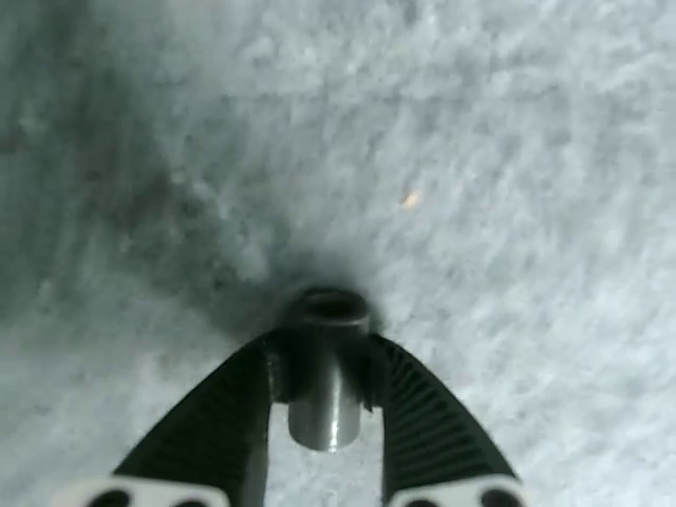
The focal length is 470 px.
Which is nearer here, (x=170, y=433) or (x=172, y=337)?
(x=170, y=433)

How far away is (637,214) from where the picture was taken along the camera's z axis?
0.341 ft

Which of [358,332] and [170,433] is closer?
[170,433]

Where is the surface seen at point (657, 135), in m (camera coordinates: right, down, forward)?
(0.063, -0.024, 0.098)

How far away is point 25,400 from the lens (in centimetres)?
12.1

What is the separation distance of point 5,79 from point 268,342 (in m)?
0.076

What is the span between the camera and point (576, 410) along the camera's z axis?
0.122 metres

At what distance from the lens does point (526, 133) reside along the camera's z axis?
9.8 centimetres

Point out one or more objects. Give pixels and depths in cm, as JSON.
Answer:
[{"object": "sleeve", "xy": [329, 412], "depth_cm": 11.2}]

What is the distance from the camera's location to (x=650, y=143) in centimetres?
9.8

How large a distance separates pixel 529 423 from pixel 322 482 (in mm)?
60

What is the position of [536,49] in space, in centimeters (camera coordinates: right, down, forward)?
(3.6, -4.0, 9.3)

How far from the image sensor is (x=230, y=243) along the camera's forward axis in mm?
107

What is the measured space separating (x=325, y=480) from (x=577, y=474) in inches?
2.73

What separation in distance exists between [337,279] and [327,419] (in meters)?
0.033

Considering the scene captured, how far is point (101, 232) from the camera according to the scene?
10.7cm

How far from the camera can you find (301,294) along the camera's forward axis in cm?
11.3

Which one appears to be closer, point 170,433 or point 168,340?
point 170,433
